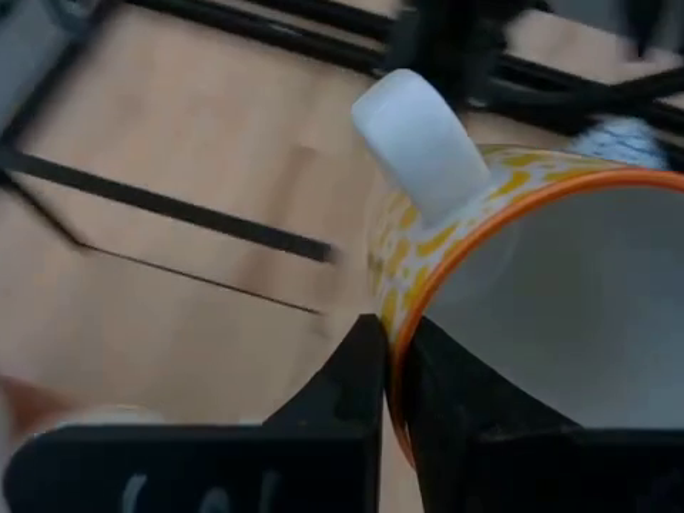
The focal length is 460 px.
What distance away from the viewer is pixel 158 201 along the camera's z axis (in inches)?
9.24

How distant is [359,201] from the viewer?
0.45m

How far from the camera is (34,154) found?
1.423ft

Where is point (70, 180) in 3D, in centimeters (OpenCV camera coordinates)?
(-13.8, -3.9, 23.9)

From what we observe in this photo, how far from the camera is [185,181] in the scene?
440 millimetres

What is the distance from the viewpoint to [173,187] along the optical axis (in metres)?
0.44

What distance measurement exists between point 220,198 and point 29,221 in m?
0.16

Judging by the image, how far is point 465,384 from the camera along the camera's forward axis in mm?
71

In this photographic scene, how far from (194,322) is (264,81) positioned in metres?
0.28

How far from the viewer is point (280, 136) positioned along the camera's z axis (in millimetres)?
468

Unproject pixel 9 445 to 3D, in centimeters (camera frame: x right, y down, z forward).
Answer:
(-14.8, 8.4, 20.7)

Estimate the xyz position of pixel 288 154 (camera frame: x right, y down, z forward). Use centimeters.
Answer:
(-5.3, -10.1, 46.1)

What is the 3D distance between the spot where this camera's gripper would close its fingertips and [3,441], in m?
0.20

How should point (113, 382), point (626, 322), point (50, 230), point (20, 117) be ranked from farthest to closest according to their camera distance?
point (20, 117) → point (50, 230) → point (113, 382) → point (626, 322)

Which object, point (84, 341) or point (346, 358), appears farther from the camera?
point (84, 341)

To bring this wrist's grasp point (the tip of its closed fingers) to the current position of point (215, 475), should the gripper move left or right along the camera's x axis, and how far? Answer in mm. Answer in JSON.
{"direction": "left", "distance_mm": 23}

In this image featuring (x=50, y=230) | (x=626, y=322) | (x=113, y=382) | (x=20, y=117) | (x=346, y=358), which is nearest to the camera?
(x=346, y=358)

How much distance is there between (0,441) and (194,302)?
161 mm

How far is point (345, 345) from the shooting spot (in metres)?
0.09

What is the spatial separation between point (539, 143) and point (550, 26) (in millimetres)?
171

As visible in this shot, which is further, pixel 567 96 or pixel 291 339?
pixel 567 96

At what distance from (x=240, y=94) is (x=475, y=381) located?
468mm

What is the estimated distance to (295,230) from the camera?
43.1cm

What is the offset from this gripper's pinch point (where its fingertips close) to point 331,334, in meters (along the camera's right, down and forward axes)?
(-0.023, 0.047, 0.290)

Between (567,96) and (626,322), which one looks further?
(567,96)

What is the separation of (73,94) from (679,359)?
0.53 metres

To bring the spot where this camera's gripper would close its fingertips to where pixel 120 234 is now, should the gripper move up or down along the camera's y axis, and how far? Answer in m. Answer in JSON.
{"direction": "up", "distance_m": 0.040}
